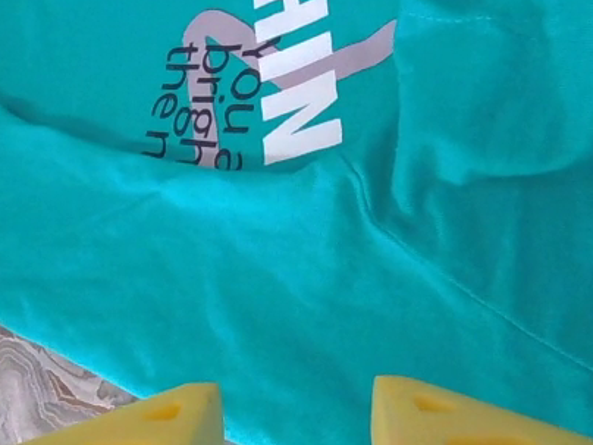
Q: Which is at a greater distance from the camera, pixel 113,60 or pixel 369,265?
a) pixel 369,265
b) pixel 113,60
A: b
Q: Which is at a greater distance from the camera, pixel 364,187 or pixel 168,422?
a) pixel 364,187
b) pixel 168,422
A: a
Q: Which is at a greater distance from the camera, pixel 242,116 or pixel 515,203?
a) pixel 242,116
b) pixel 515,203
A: a
